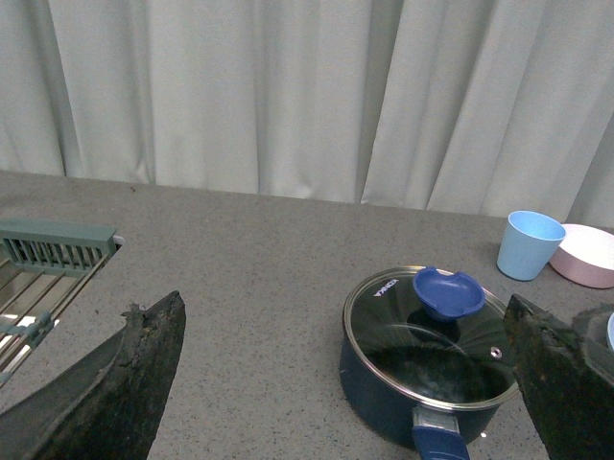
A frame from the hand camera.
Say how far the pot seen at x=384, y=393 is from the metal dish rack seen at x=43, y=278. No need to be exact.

approximately 0.57 m

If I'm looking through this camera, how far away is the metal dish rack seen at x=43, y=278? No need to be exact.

approximately 0.61 m

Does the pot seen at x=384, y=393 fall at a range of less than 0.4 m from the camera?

yes

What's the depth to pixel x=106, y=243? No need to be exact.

approximately 0.59 m

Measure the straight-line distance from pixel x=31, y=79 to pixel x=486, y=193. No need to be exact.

approximately 0.84 m

